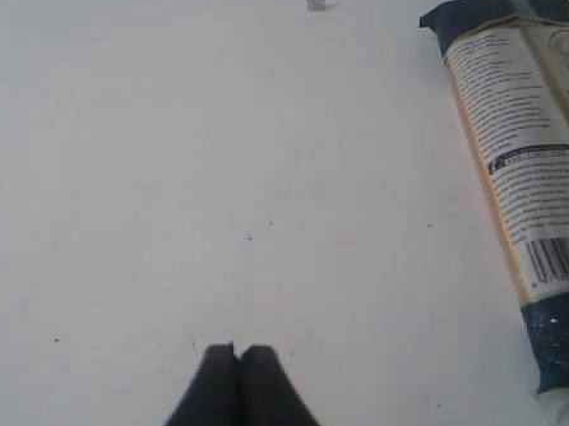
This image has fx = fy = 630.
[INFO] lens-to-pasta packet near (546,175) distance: 31.5 cm.
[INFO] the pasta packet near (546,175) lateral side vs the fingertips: Right.
